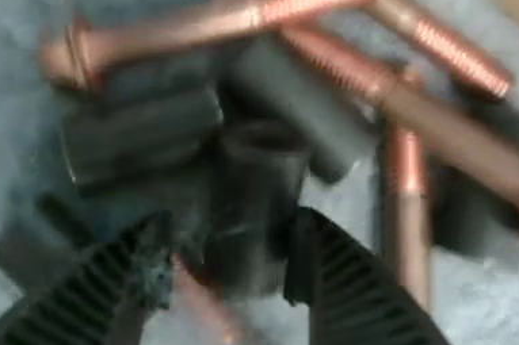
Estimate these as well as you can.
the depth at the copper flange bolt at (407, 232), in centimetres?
13.0

